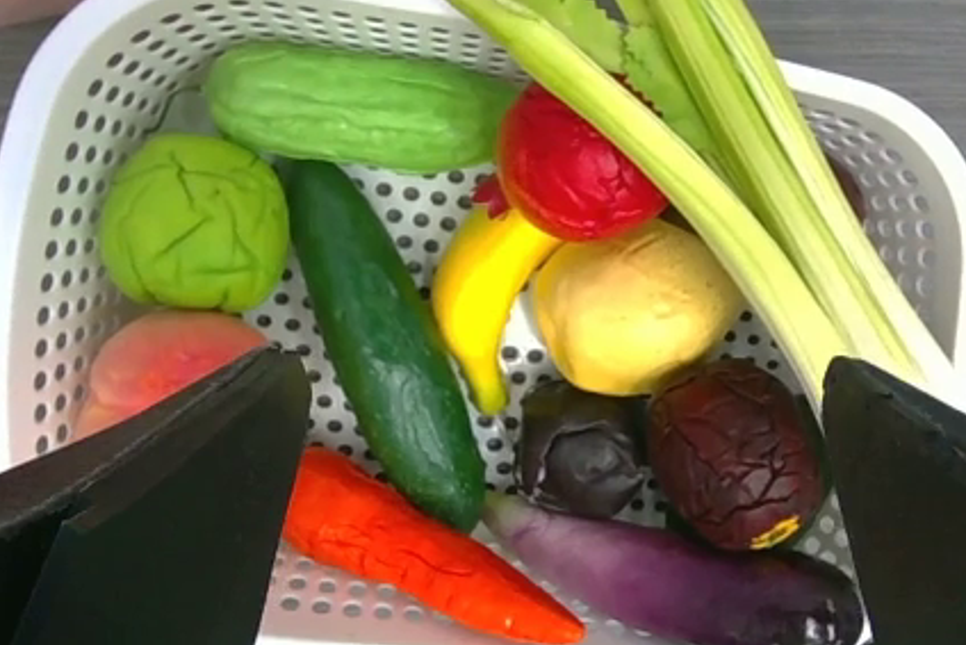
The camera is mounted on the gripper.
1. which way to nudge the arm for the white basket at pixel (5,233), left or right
To bring the tool in line with the white basket at pixel (5,233), nudge it left.
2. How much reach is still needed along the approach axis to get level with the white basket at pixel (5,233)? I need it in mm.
Counting only the direction the gripper points, the white basket at pixel (5,233) is ahead of the jaw tips by 109 mm.
